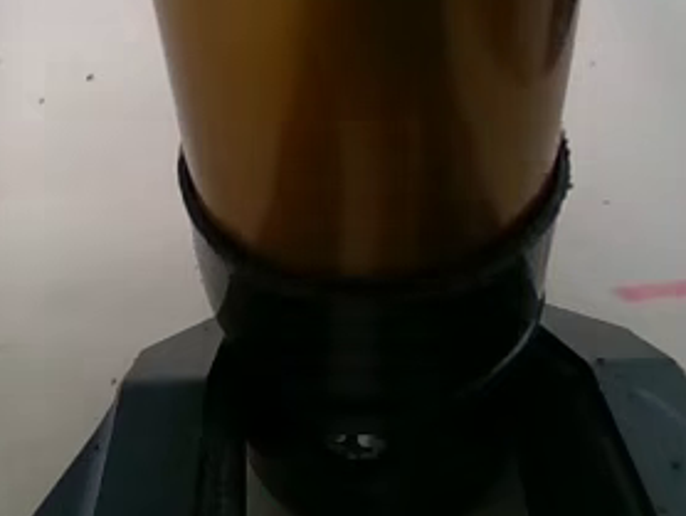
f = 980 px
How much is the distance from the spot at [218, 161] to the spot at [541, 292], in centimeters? 3.0 centimeters.
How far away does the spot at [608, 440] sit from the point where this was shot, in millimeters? 71 millimeters.
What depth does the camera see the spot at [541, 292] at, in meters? 0.081 meters.
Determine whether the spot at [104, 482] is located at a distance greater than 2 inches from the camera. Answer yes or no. Yes.
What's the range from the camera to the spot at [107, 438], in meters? 0.072 meters.
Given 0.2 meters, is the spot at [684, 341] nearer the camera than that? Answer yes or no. Yes.
